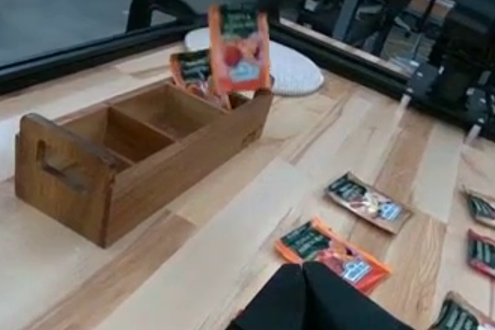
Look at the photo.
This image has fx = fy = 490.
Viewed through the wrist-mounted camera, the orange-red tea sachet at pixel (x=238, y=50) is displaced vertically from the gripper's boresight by 3.4 centimetres up.
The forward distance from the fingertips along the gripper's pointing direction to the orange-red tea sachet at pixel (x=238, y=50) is 34.9 centimetres.
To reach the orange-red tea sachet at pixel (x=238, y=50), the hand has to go left.
